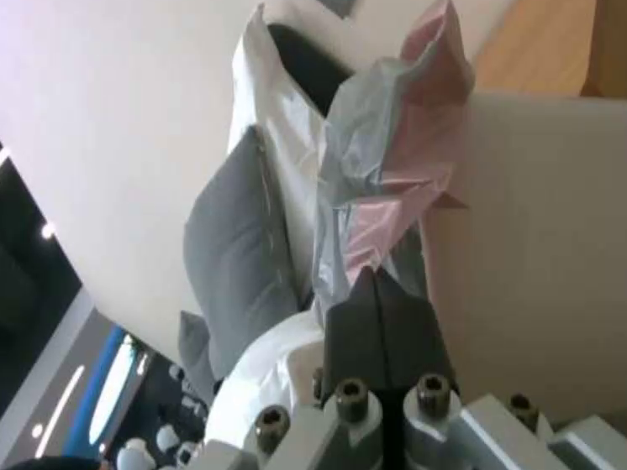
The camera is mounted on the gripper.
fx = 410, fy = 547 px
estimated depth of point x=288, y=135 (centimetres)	85
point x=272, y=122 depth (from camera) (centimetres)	86
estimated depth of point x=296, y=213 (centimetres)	85
